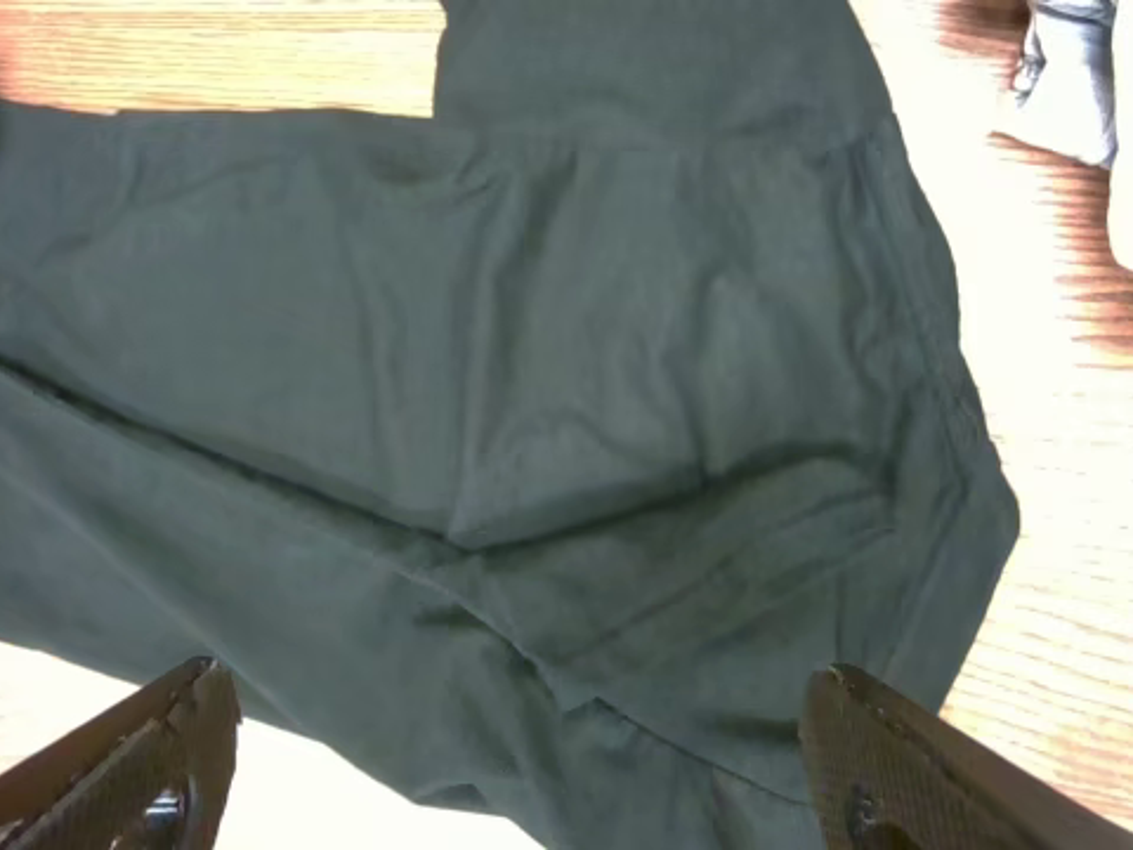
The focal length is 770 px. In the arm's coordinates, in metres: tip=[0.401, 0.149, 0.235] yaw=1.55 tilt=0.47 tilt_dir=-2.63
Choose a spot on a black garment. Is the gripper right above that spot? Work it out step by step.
Black garment: at (454, 414)
Going straight down, the gripper lands at: (663, 491)
Gap right in the image ≈ -0.095 m
Gap up in the image ≈ 0.033 m
Image right, in the arm's axes = (cos(yaw), sin(yaw)) = (cos(1.55), sin(1.55)) = (0.021, 1.000)
Image up, in the arm's axes = (-sin(yaw), cos(yaw)) = (-1.000, 0.021)
Move = gap right × image right + gap up × image up = -0.095 × (0.021, 1.000) + 0.033 × (-1.000, 0.021) = (-0.035, -0.094) m
Target = tip + move = (0.401, 0.149) + (-0.035, -0.094) = (0.366, 0.055) m
Length of the move = √((-0.035)² + (-0.094)²) = 0.100 m
Lined up (within 0.02 m)? 0.100 ≥ 0.02, so no
